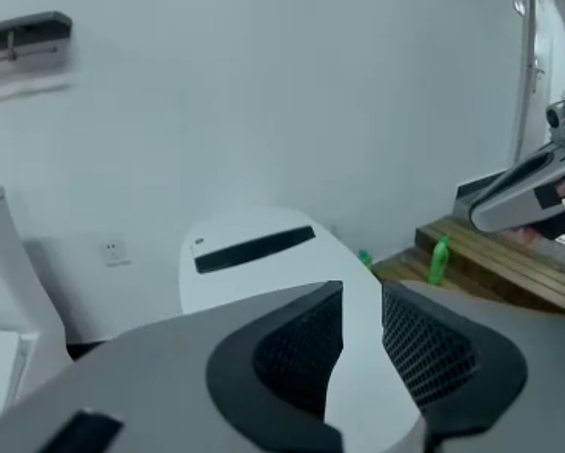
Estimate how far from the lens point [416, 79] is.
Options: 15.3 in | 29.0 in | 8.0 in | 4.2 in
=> 29.0 in
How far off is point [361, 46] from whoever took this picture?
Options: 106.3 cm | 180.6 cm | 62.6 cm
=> 62.6 cm
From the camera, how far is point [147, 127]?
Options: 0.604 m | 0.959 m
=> 0.604 m
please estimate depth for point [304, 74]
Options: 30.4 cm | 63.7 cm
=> 63.7 cm
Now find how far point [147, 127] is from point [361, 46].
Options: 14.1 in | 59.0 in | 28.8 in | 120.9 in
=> 28.8 in
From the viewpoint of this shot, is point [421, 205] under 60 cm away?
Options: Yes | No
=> No
